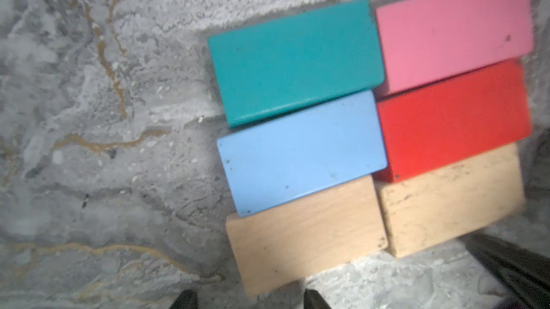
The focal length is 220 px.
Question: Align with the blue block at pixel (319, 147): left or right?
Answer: right

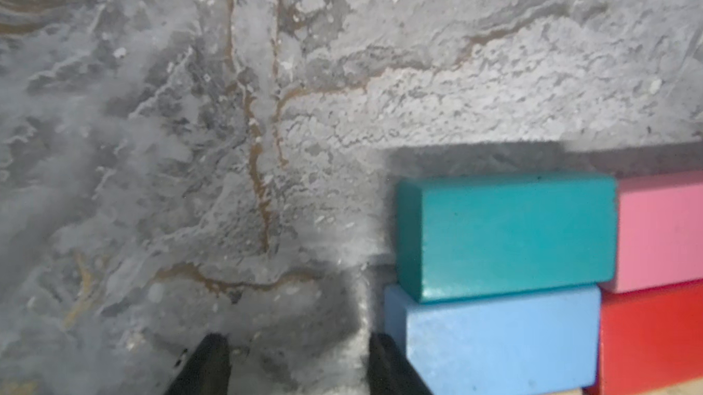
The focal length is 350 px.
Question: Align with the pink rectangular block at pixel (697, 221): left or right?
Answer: right

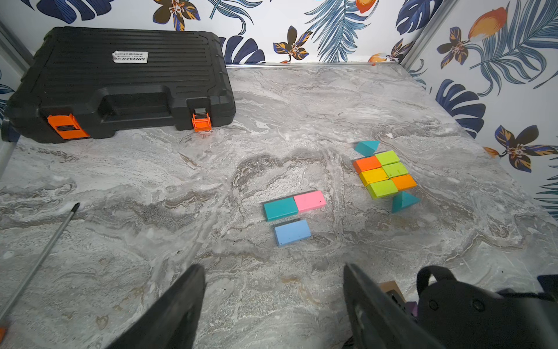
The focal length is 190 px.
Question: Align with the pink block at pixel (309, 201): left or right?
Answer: right

